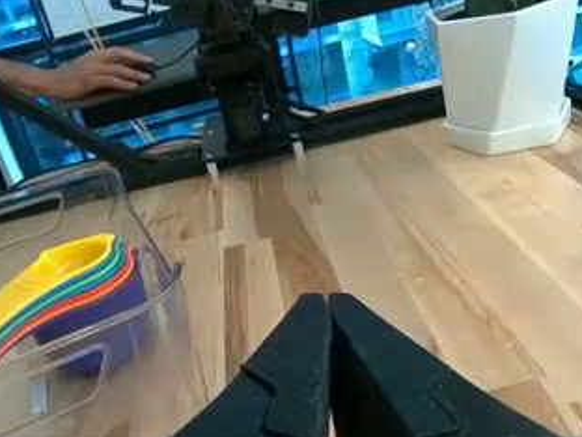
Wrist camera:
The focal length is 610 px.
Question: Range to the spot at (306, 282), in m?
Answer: 0.468 metres.

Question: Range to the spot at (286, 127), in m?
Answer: 0.755 metres.

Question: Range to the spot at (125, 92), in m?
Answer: 1.070 metres.

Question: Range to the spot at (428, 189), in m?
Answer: 0.576 metres.

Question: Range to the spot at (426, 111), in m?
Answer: 0.770 metres.

